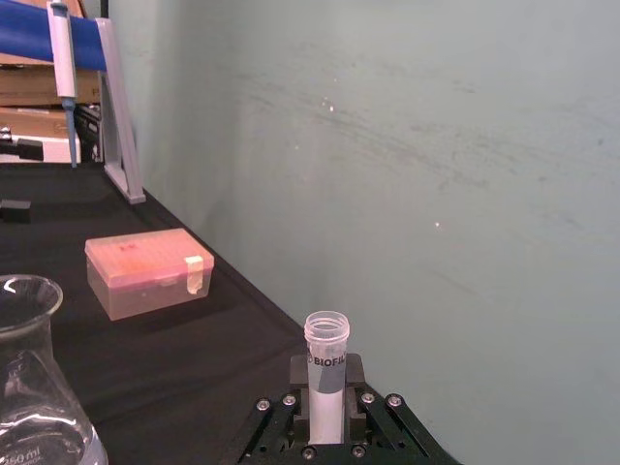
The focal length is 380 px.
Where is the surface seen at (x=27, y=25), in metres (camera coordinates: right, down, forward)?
(-0.376, -0.278, 0.506)

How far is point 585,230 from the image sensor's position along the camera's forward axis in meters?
0.526

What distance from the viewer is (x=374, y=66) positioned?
2.380 feet

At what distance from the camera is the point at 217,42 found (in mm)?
1043

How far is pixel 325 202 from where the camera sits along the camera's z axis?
0.865m

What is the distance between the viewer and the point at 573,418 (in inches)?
22.71

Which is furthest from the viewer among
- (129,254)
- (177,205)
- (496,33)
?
(177,205)

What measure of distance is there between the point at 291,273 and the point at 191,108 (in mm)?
623

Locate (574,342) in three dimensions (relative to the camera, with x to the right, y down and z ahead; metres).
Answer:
(0.393, 0.161, 0.558)

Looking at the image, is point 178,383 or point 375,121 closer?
point 178,383

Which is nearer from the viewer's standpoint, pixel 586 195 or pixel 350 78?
pixel 586 195

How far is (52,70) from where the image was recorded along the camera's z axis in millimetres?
1416

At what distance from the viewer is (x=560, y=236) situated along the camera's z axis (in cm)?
55.0

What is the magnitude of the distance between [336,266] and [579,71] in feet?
1.833

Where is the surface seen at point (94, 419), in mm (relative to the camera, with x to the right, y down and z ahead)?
(-167, 145, 294)

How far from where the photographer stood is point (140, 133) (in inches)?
58.83

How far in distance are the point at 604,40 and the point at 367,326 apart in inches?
24.71

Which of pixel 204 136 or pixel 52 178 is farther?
pixel 204 136

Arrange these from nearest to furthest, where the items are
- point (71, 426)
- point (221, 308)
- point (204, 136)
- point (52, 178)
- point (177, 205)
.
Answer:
point (71, 426)
point (221, 308)
point (52, 178)
point (204, 136)
point (177, 205)

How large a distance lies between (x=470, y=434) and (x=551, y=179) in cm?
48.6

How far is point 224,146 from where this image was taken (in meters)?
1.101

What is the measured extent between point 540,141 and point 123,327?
1.952 feet

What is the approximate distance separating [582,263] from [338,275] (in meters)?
0.470
